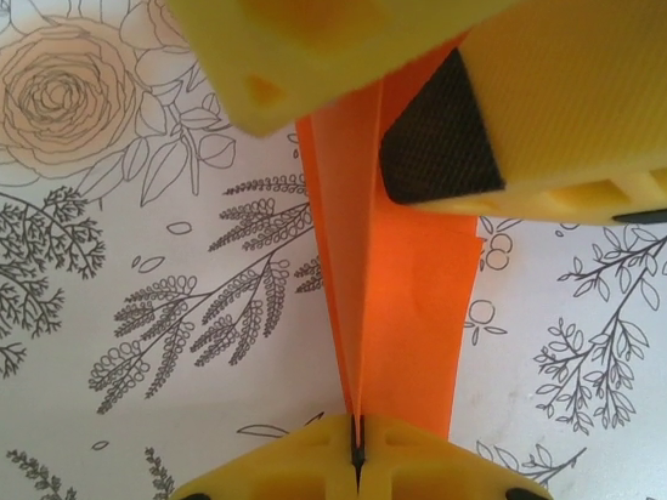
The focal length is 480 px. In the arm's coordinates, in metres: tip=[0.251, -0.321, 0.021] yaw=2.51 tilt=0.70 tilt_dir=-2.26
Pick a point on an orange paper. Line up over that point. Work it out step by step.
Orange paper: pixel (397, 263)
Going straight down, the gripper lands at: (356, 434)
Error right in the image ≈ 0.011 m
Error up in the image ≈ 0.036 m
Image right, in the arm's axes = (cos(yaw), sin(yaw)) = (cos(2.51), sin(2.51)) = (-0.807, 0.590)
Image up, in the arm's axes = (-sin(yaw), cos(yaw)) = (-0.590, -0.807)
Move = error right × image right + error up × image up = 0.011 × (-0.807, 0.590) + 0.036 × (-0.590, -0.807) = (-0.030, -0.023) m
Target = tip + move = (0.251, -0.321) + (-0.030, -0.023) = (0.221, -0.344) m
Distance to move = √((-0.030)² + (-0.023)²) = 0.038 m
Lined up to begin with (within 0.02 m)? 0.038 ≥ 0.02, so no
